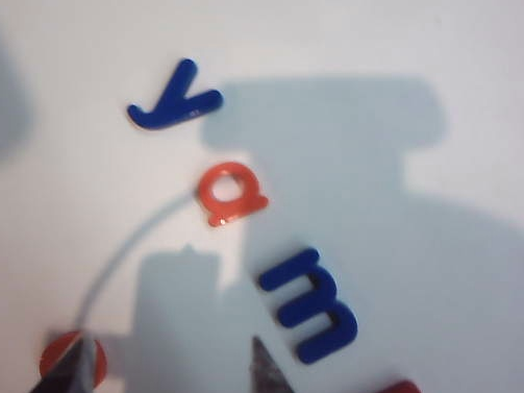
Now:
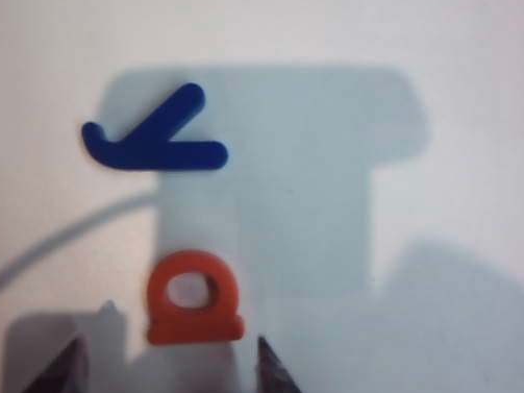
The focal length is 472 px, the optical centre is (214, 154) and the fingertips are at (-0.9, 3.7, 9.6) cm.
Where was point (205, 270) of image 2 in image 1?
[231, 173]
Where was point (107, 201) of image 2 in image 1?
[158, 152]
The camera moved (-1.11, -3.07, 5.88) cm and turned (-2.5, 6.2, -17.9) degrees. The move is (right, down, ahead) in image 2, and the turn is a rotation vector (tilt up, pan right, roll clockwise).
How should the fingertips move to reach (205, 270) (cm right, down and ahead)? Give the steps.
Match in image 1: (231, 173)
Lens distortion: small
With the camera's turn undone = (231, 173) rotated by (2.5, -6.2, 17.9) degrees = (177, 149)
Parallax in y = 149 - 270 = -121 px
Pixels from centre = 149 - 154 = -5 px
Depth = (focal length * move down - pixels from centre * move ahead) / parallax = (472 * (-3.07) - (-5) * 5.88) / (-121) = (-1449.04 - (-29.4)) / (-121) = -1419.64 / (-121) = 11.7 cm
Right of the camera = (x - centre x) * depth / focal length = (205 - 214) * 11.7 / 472 = -0.2 cm
Down from the camera = (y - centre y) * depth / focal length = (270 - 154) * 11.7 / 472 = 2.9 cm
Offset = (right, down, depth) - fingertips = (-0.2, 2.9, 11.7) - (-0.9, 3.7, 9.6) = (0.7, -0.8, 2.1) cm
Between the fingers? no
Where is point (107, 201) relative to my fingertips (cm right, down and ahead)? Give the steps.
Match in image 1: (158, 152)
Lens distortion: small
With the camera's turn undone = (158, 152) rotated by (2.5, -6.2, 17.9) degrees = (113, 106)
Parallax in y = 106 - 201 = -95 px
Pixels from centre = 106 - 154 = -48 px
Depth = (focal length * move down - pixels from centre * move ahead) / parallax = (472 * (-3.07) - (-48) * 5.88) / (-95) = (-1449.04 - (-282.24)) / (-95) = -1166.8 / (-95) = 12.3 cm
Right of the camera = (x - centre x) * depth / focal length = (107 - 214) * 12.3 / 472 = -2.8 cm
Down from the camera = (y - centre y) * depth / focal length = (201 - 154) * 12.3 / 472 = 1.2 cm
Offset = (right, down, depth) - fingertips = (-2.8, 1.2, 12.3) - (-0.9, 3.7, 9.6) = (-1.9, -2.5, 2.7) cm
Between the fingers? no
